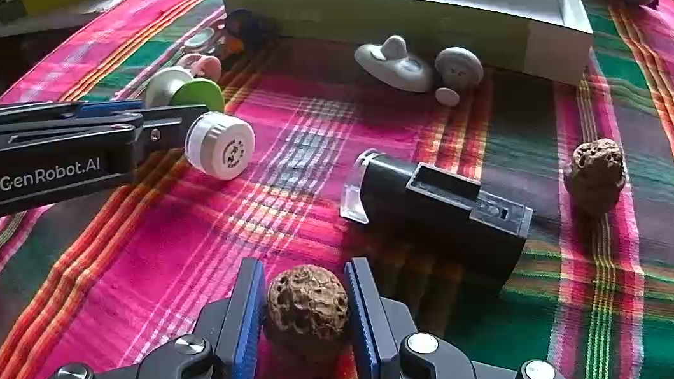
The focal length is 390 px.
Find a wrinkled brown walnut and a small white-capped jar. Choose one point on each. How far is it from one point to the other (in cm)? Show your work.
Wrinkled brown walnut: pixel (306, 317), depth ≈ 9.8 cm
Small white-capped jar: pixel (220, 144), depth ≈ 15.9 cm
Gap across the image ≈ 6.0 cm
Depth gap = 15.9 − 9.8 = 6.1 cm
Distance = √(gap across the image² + depth gap²) = √(6.0² + 6.1²) = 8.6 cm
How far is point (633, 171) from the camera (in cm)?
13.6
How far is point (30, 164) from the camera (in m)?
0.089
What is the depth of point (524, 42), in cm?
18.2
